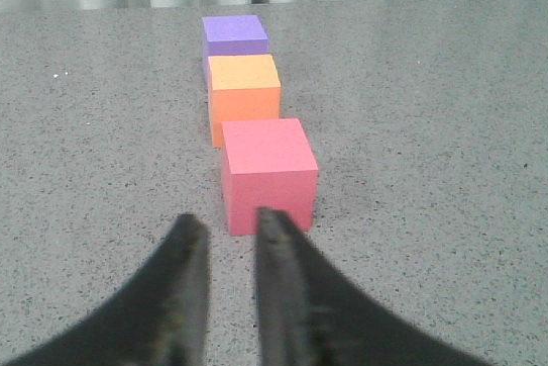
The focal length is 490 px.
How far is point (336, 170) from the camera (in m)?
0.42
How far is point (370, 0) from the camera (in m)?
0.73
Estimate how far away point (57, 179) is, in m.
0.40
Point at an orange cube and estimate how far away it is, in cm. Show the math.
Pixel: (243, 82)
Edge pixels: (209, 101), (279, 99)
Size in the image = sqrt((279 - 209)**2 + (101 - 99)**2) = 70 px
Real size ~ 6.0 cm
Distance = focal length * real size / size in the image = 490 * 6.0 / 70 = 42.0 cm
